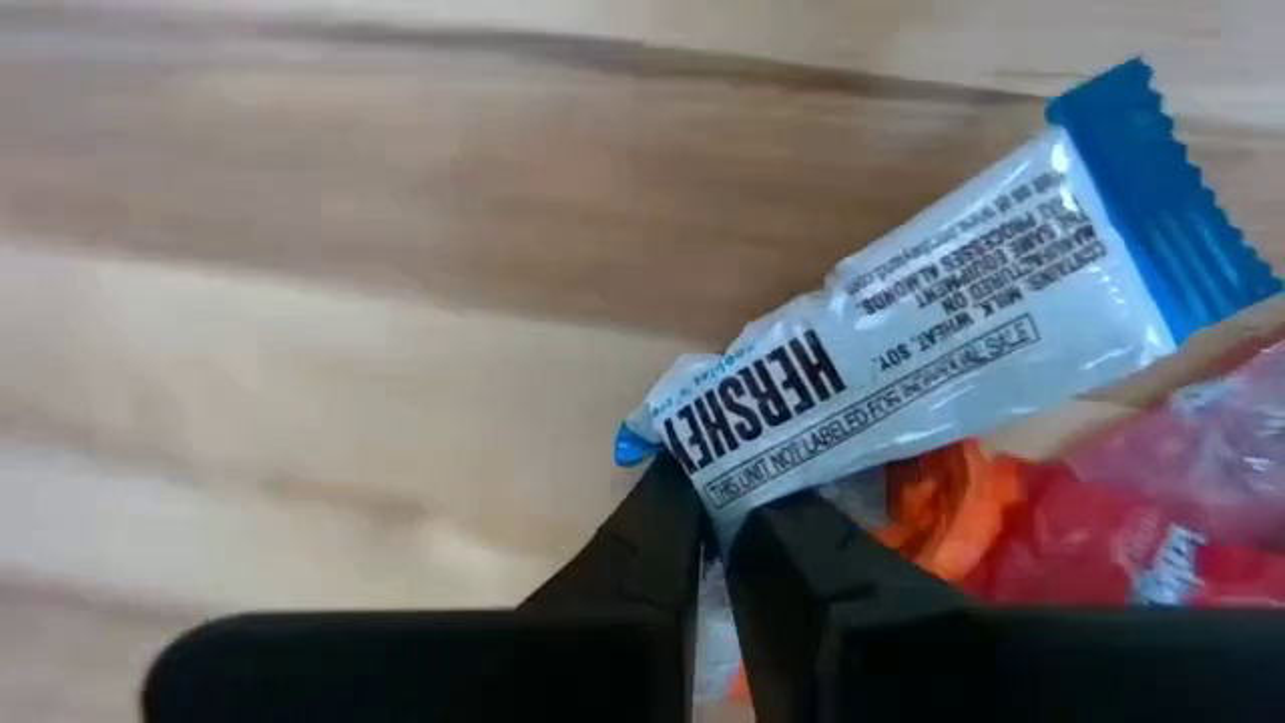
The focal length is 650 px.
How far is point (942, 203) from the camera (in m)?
0.078
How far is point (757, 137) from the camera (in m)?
0.093
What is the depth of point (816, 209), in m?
0.097
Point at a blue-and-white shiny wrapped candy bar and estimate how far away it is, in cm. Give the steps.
Position in the image: (944, 332)
Edge pixels: (680, 461), (1201, 176)
Span in pixels = √((1201 − 680)² + (461 − 176)²) = 594 px
True span ≈ 7.0 cm
Depth = focal length × true span / span in pixels = 650 × 7.0 / 594 = 7.7 cm
